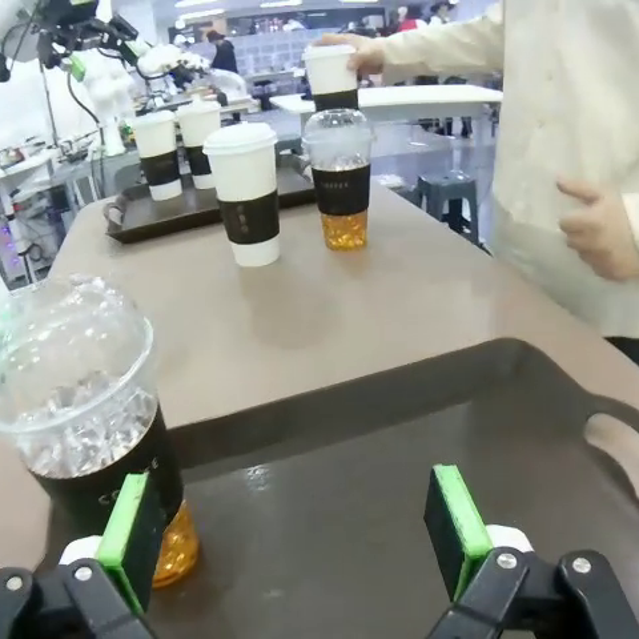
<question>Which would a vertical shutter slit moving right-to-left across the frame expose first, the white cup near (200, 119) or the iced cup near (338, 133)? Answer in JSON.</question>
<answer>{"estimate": "the iced cup"}</answer>
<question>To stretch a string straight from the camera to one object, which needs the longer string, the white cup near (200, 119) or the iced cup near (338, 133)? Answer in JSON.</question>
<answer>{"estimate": "the white cup"}</answer>
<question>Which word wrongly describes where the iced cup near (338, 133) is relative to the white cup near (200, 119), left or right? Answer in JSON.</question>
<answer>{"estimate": "left"}</answer>
